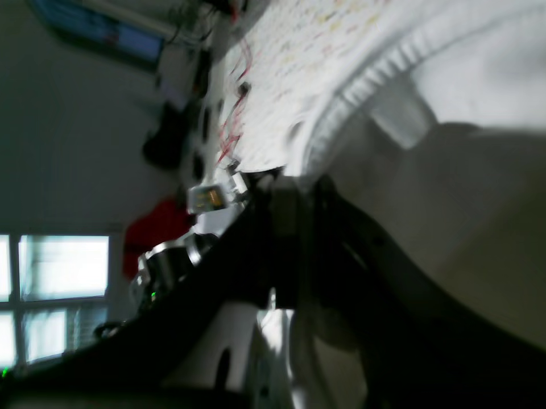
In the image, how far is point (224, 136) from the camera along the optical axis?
56.5 cm

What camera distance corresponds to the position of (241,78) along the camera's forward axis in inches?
20.86

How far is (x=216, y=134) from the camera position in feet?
1.982

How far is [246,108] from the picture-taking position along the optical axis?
496mm

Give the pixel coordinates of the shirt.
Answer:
[534, 74]
